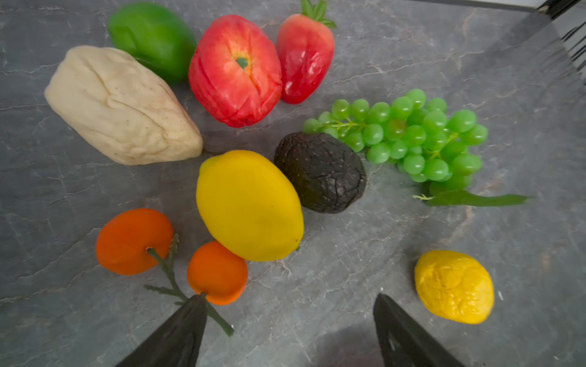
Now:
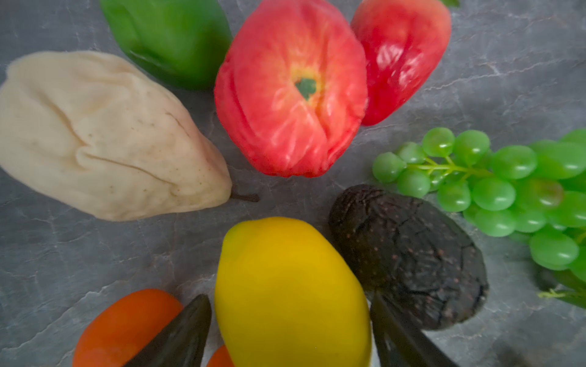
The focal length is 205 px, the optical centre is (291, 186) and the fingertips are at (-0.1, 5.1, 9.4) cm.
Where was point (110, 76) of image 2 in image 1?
[125, 61]
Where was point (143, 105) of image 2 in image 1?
[145, 77]
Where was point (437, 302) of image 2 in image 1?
[332, 179]
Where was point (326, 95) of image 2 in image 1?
[254, 66]
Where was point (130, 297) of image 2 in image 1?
[133, 210]
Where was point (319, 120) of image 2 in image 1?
[252, 81]
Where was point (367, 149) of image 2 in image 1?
[298, 120]
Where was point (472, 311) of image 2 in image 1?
[357, 190]
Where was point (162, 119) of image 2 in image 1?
[156, 87]
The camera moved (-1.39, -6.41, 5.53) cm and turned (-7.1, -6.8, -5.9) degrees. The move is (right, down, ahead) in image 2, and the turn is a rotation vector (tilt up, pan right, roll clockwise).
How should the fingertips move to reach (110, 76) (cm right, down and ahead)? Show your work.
Match in image 1: (125, 61)
Lens distortion: small, but non-square pixels can throw off triangulation
Depth ≈ 7.9 cm
Right of the camera ≈ -7.0 cm
Down from the camera ≈ -4.0 cm
Offset = (right, down, depth) − fingertips = (-7.0, -4.0, 7.9) − (-0.1, 5.1, 9.4) = (-6.9, -9.1, -1.5) cm
Between the fingers? no
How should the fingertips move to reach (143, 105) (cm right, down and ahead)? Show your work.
Match in image 1: (145, 77)
Lens distortion: small, but non-square pixels can throw off triangulation
Depth ≈ 8.3 cm
Right of the camera ≈ -6.0 cm
Down from the camera ≈ -3.1 cm
Offset = (right, down, depth) − fingertips = (-6.0, -3.1, 8.3) − (-0.1, 5.1, 9.4) = (-5.9, -8.2, -1.1) cm
Between the fingers? no
